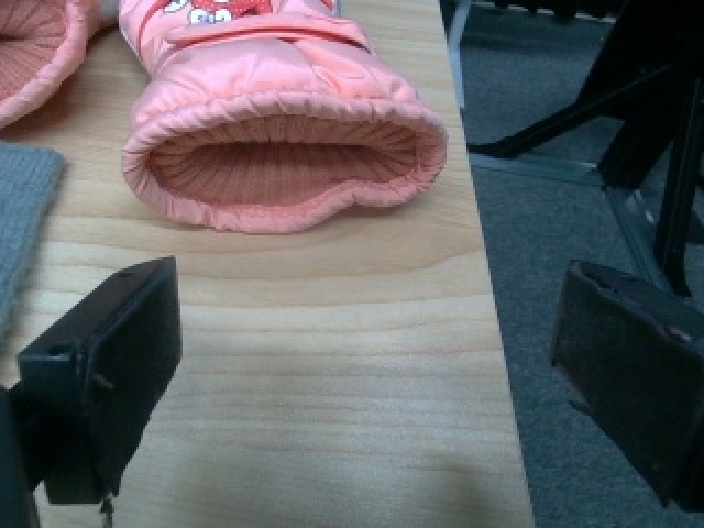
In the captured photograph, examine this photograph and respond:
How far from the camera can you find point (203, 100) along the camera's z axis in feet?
0.407

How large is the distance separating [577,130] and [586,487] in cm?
100.9

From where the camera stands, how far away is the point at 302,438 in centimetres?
11.8

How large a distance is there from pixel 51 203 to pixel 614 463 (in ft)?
2.849

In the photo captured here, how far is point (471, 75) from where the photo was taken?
5.099 feet

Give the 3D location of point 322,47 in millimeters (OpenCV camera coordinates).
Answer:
(-9, -66, 145)

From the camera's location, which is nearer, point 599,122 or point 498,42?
point 599,122

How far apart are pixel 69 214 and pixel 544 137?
3.985ft

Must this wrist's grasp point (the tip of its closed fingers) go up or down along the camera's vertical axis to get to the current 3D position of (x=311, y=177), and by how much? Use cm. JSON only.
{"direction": "up", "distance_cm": 3.5}

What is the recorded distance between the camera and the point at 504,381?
5.34 inches

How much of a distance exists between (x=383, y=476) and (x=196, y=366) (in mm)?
56

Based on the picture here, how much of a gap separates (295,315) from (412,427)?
0.149ft

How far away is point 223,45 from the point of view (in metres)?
0.142

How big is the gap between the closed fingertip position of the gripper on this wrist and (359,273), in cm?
4.3

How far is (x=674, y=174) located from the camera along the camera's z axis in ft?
3.402

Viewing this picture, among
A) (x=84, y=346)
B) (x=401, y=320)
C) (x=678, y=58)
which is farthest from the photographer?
(x=678, y=58)

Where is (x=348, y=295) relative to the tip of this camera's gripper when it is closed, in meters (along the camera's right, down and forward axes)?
(-0.002, 0.003, 0.036)

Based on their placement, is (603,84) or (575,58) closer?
(603,84)

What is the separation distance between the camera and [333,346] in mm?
137

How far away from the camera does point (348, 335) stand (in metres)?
0.140

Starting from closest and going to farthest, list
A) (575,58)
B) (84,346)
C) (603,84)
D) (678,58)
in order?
(84,346) → (678,58) → (603,84) → (575,58)

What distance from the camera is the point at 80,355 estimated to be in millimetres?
60

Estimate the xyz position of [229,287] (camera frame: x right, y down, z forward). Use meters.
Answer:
(-0.038, 0.007, 0.145)

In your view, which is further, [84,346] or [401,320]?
[401,320]

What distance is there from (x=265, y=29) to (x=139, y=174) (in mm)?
64

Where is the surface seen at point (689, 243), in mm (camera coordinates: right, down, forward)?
(757, -47, 1127)

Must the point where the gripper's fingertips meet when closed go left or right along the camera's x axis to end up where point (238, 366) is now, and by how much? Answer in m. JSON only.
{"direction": "left", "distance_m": 0.032}
